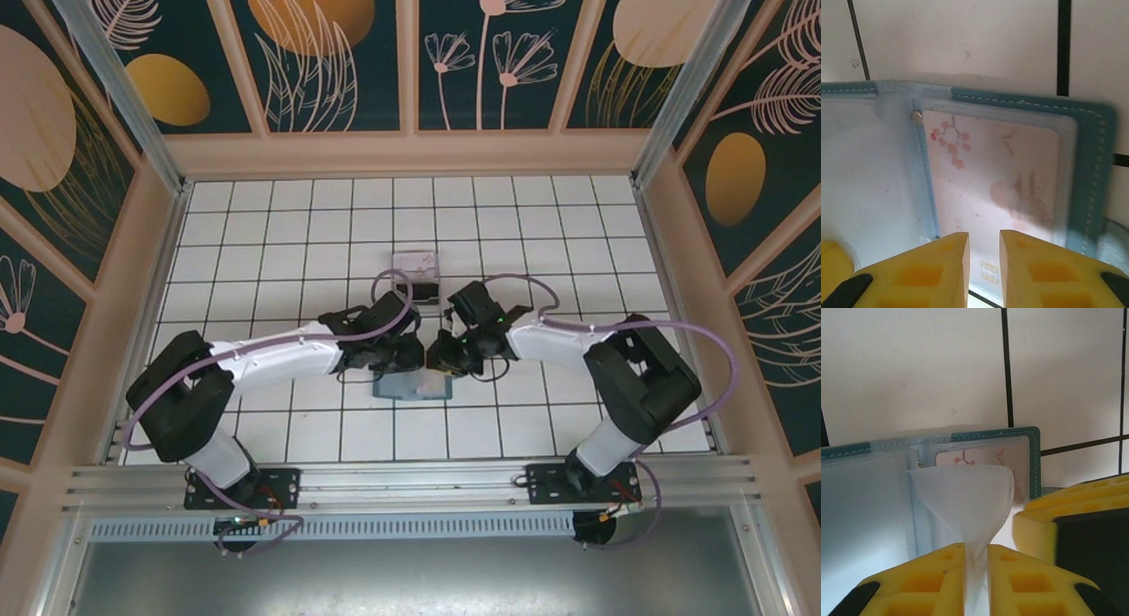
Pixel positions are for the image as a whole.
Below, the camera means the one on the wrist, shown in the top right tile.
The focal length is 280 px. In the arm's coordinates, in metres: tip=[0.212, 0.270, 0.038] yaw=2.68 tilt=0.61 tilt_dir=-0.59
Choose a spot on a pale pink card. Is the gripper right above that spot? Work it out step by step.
Pale pink card: pixel (999, 162)
Where the gripper would land: (1015, 211)
Offset right in the picture: about -0.007 m
Offset up in the picture: about 0.021 m
Picture right, in the arm's axes = (cos(yaw), sin(yaw)) = (cos(2.68), sin(2.68)) = (-0.895, 0.445)
Picture up, in the arm's axes = (-sin(yaw), cos(yaw)) = (-0.445, -0.895)
Move = offset right * picture right + offset up * picture up = -0.007 * (-0.895, 0.445) + 0.021 * (-0.445, -0.895) = (-0.003, -0.022) m
Goal = tip + move = (0.212, 0.270) + (-0.003, -0.022) = (0.209, 0.248) m
Distance to move = sqrt((-0.003)^2 + (-0.022)^2) = 0.022 m
Lined up (within 0.02 m)? 0.022 >= 0.02, so no
